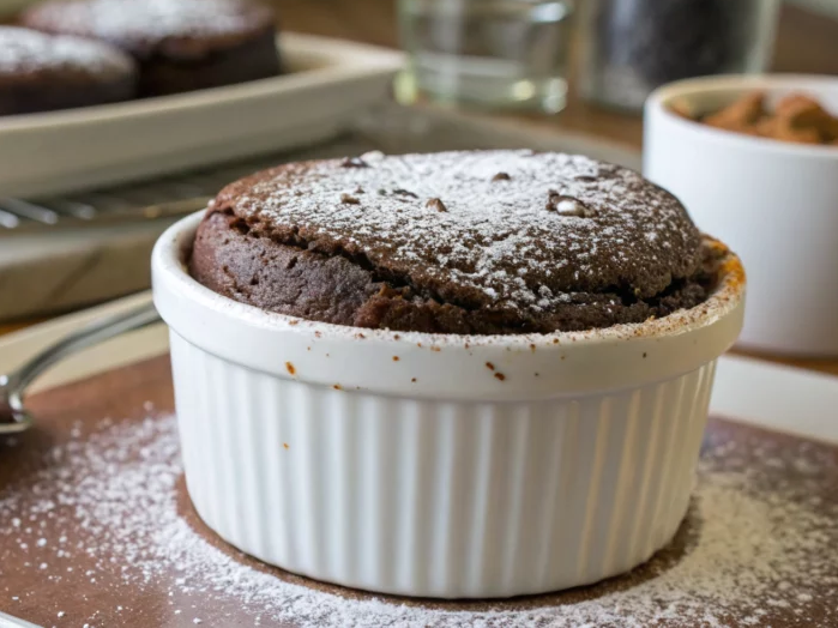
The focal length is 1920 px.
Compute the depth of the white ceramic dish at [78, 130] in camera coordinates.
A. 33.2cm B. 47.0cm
B
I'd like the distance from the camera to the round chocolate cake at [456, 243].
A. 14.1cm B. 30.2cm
B
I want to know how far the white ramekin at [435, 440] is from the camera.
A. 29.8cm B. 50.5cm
A
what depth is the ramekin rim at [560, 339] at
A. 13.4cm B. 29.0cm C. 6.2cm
B
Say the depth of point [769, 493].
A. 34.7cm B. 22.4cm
A
